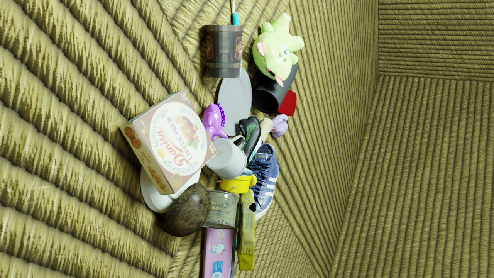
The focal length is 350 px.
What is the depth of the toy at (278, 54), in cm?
98.2
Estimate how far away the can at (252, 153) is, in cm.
96.9
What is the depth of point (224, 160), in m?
0.81
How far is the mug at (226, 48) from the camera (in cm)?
78.5
